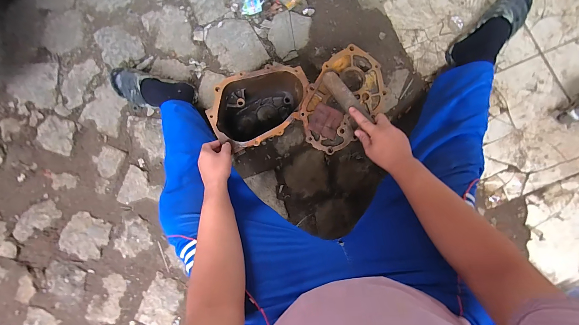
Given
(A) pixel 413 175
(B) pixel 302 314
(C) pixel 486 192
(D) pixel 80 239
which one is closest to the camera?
(B) pixel 302 314

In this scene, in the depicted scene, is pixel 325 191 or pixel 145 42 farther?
pixel 145 42

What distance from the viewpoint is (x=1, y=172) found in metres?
0.978

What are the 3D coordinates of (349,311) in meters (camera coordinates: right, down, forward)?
(0.084, 0.209, 0.355)

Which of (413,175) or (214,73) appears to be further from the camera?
(214,73)

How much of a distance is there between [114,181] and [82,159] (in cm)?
16.4

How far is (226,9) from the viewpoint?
0.958 metres

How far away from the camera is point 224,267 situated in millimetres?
457

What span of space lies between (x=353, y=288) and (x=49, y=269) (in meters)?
1.143

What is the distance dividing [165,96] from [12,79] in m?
0.711

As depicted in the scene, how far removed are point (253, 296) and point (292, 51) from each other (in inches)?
31.50

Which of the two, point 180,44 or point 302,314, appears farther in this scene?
point 180,44

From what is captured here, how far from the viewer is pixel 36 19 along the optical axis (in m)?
0.983

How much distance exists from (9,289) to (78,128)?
639 mm

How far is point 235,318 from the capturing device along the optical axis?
0.410 meters

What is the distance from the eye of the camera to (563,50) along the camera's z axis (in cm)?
85.1

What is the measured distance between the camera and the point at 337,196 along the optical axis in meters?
0.859

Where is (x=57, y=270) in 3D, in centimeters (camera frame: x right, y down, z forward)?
(-84.3, 39.3, 91.7)

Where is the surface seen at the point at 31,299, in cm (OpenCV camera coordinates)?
(-93.9, 50.0, 92.2)

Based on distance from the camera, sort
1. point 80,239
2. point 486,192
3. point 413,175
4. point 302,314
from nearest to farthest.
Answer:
point 302,314, point 413,175, point 486,192, point 80,239

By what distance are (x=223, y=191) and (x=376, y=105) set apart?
45.7 centimetres

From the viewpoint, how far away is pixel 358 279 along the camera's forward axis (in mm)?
429

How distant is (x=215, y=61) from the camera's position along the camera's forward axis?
959mm
